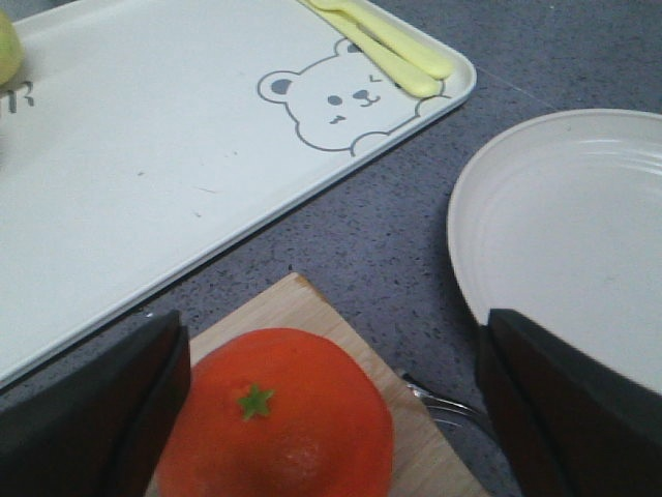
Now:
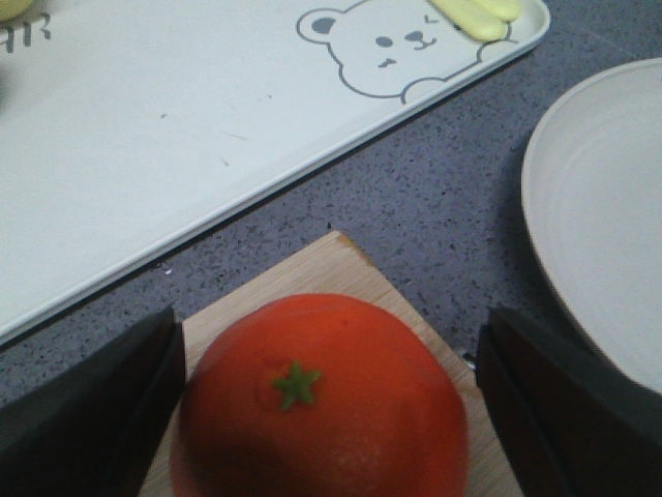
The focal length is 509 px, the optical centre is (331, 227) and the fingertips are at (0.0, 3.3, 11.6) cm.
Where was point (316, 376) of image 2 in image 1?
[270, 394]
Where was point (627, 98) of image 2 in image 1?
[539, 146]
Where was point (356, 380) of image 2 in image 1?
[301, 395]
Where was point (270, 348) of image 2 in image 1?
[235, 373]
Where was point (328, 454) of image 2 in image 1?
[279, 451]
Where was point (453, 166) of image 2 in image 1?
[396, 210]
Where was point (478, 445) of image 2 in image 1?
[410, 446]
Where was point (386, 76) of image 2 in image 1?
[337, 131]
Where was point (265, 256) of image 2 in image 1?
[234, 297]
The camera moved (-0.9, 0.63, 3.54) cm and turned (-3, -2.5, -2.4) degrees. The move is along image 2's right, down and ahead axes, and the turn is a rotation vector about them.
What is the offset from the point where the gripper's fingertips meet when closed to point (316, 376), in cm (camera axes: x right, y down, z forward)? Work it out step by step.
In image 1: (270, 394)
Lens distortion: small
With the camera's turn undone = (270, 394) rotated by (3, 2.5, 2.4) degrees = (287, 362)
Parallax in x = 287 - 316 = -29 px
Pixels from centre = 287 - 331 = -44 px
Depth = (focal length * move right - pixels from centre * move ahead) / parallax = (509 * (-0.9) - (-44) * 3.54) / (-29) = (-458.1 - (-155.76)) / (-29) = -302.34 / (-29) = 10.4 cm
Right of the camera = (x - centre x) * depth / focal length = (316 - 331) * 10.4 / 509 = -0.3 cm
Down from the camera = (y - centre y) * depth / focal length = (376 - 227) * 10.4 / 509 = 3.0 cm
Offset = (right, down, depth) - fingertips = (-0.3, 3.0, 10.4) - (0.0, 3.3, 11.6) = (-0.3, -0.3, -1.2) cm
If I closed now, would that point be between the fingertips? yes
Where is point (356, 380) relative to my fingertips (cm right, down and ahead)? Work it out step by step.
In image 1: (301, 395)
Lens distortion: small
With the camera's turn undone = (301, 395) rotated by (3, 2.5, 2.4) degrees = (317, 365)
Parallax in x = 317 - 356 = -39 px
Pixels from centre = 317 - 331 = -14 px
Depth = (focal length * move right - pixels from centre * move ahead) / parallax = (509 * (-0.9) - (-14) * 3.54) / (-39) = (-458.1 - (-49.56)) / (-39) = -408.54 / (-39) = 10.5 cm
Right of the camera = (x - centre x) * depth / focal length = (356 - 331) * 10.5 / 509 = 0.5 cm
Down from the camera = (y - centre y) * depth / focal length = (380 - 227) * 10.5 / 509 = 3.2 cm
Offset = (right, down, depth) - fingertips = (0.5, 3.2, 10.5) - (0.0, 3.3, 11.6) = (0.5, -0.1, -1.1) cm
If I closed now, would that point be between the fingertips? yes
